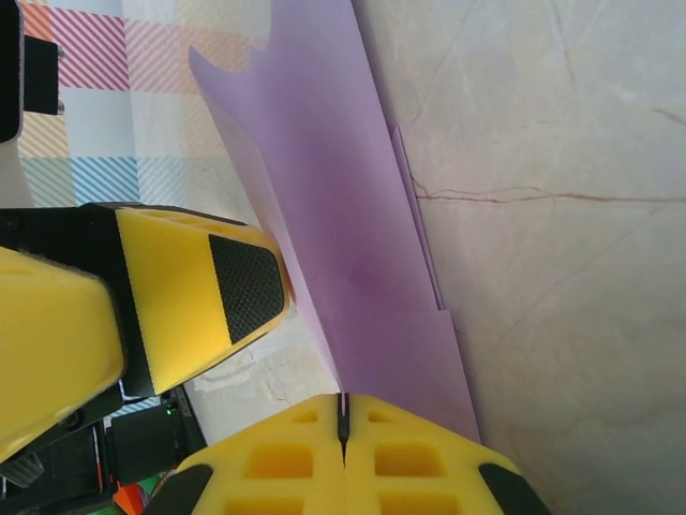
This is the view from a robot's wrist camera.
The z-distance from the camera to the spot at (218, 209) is 230 mm.
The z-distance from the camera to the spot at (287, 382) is 172 mm.
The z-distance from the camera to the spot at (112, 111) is 544 mm.
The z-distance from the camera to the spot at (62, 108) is 519 mm.
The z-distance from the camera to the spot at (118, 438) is 365 mm.
